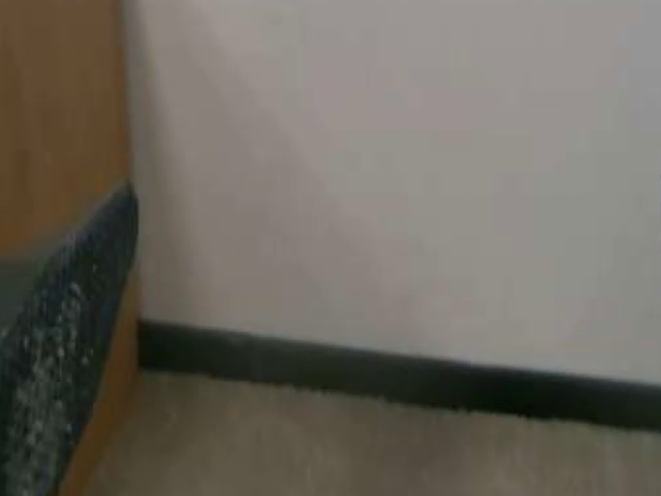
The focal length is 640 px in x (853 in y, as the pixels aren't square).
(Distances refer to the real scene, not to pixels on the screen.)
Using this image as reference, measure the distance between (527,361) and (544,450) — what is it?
0.274 feet

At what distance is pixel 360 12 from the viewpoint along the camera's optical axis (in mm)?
672

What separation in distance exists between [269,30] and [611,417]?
0.563m

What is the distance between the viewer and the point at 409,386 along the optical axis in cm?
83.2

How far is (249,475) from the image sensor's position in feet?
2.461

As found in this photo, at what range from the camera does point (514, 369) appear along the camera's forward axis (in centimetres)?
81.2

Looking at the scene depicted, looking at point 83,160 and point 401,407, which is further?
point 401,407

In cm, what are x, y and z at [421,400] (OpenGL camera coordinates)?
(11.9, -14.7, -83.9)

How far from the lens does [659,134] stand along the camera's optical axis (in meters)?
0.685

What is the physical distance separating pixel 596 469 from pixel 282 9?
55.7 cm

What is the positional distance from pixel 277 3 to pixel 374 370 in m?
0.369

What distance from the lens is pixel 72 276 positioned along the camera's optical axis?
10.4cm

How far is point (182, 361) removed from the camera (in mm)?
850

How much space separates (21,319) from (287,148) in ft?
2.151

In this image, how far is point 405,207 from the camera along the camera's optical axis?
0.750 metres

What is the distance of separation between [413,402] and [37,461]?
0.772 m

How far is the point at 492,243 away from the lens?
2.476ft

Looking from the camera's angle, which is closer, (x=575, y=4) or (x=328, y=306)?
(x=575, y=4)

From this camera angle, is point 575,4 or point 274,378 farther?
point 274,378

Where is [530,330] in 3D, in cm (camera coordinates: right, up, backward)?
(24.8, -7.5, -79.1)

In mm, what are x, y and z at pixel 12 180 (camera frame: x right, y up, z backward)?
(-263, 43, -528)
